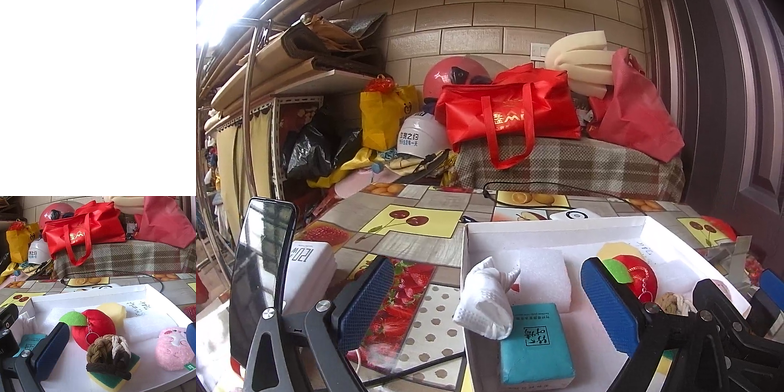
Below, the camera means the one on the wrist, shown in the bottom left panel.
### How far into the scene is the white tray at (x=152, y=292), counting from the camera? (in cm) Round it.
31

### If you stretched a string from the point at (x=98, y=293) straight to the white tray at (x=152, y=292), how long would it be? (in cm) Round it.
13

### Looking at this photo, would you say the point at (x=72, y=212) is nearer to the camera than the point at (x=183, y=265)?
no

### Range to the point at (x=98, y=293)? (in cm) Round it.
33

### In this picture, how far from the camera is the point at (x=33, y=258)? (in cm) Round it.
76

